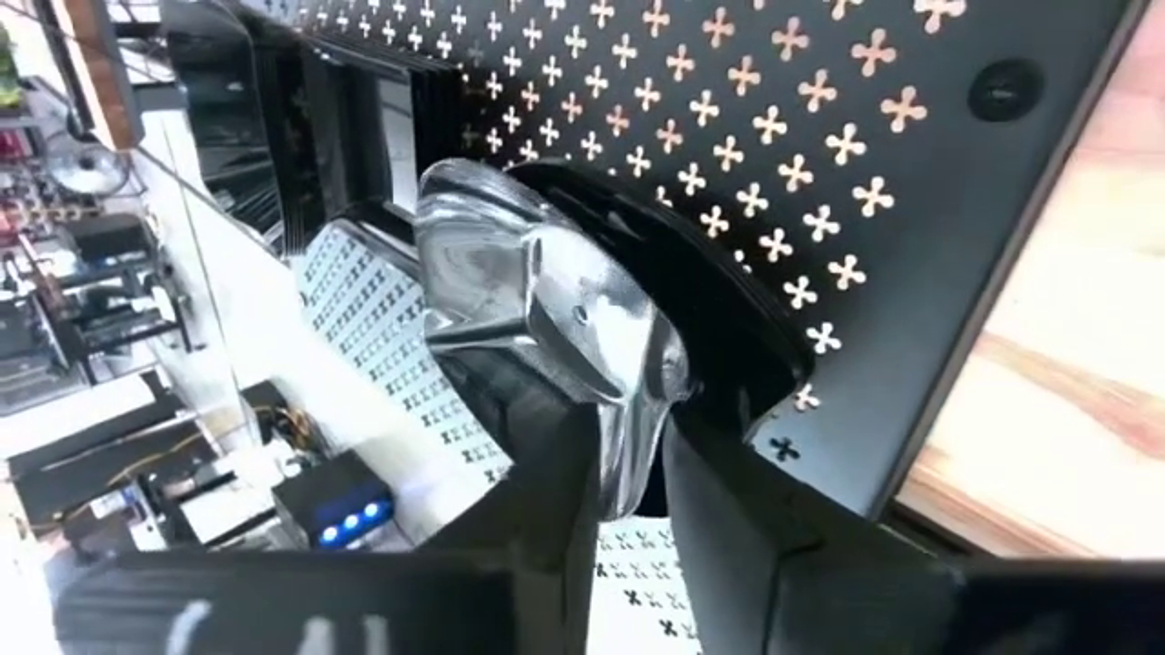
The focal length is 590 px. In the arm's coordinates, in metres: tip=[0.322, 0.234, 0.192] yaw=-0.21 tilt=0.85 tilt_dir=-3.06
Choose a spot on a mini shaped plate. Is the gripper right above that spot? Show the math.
Mini shaped plate: at (545, 299)
Going straight down, the gripper lands at: (707, 391)
Gap right in the picture ≈ -0.031 m
Gap up in the picture ≈ 0.016 m
Picture right, in the arm's axes = (cos(yaw), sin(yaw)) = (cos(-0.21), sin(-0.21)) = (0.978, -0.208)
Picture up, in the arm's axes = (-sin(yaw), cos(yaw)) = (0.208, 0.978)
Move = gap right × picture right + gap up × picture up = -0.031 × (0.978, -0.208) + 0.016 × (0.208, 0.978) = (-0.027, 0.022) m
Target = tip + move = (0.322, 0.234) + (-0.027, 0.022) = (0.295, 0.256) m
Length of the move = √((-0.027)² + 0.022²) = 0.035 m
Lined up (within 0.02 m)? 0.035 ≥ 0.02, so no
